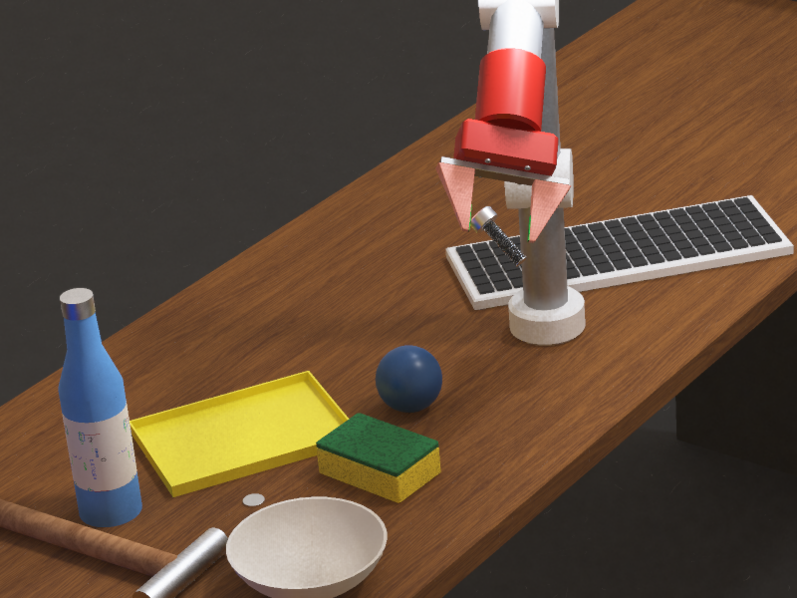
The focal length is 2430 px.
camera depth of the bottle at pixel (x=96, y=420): 2.22 m
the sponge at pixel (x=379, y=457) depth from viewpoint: 2.28 m
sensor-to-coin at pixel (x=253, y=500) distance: 2.29 m
